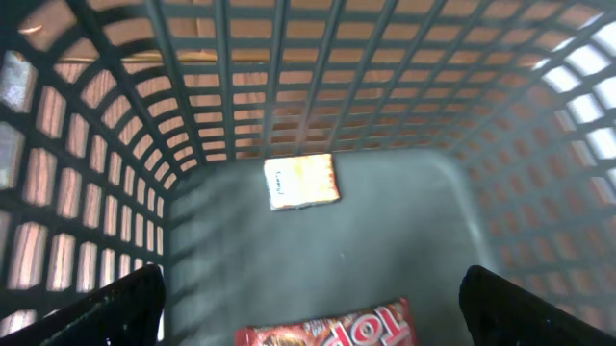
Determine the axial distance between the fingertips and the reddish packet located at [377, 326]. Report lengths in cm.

roughly 13.3cm

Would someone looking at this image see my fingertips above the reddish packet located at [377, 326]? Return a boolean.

true

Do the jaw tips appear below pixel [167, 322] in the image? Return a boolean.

false

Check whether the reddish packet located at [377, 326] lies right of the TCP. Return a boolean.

true

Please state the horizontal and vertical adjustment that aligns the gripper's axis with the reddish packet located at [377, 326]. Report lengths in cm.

right: 6.5cm, down: 19.2cm

